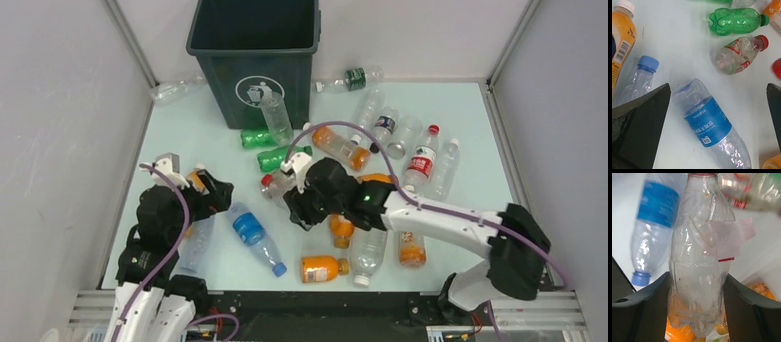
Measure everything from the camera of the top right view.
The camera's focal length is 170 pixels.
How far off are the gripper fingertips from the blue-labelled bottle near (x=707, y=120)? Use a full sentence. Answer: The Euclidean distance from the gripper fingertips to the blue-labelled bottle near (x=707, y=120) is 14.1 centimetres.
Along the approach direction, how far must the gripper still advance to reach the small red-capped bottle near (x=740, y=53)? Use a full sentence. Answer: For the fingertips to be even with the small red-capped bottle near (x=740, y=53), the arm must advance 16.9 centimetres.
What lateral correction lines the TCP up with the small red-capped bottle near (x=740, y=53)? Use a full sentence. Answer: Taken left-right from the claw, the small red-capped bottle near (x=740, y=53) is located 4.7 centimetres to the right.
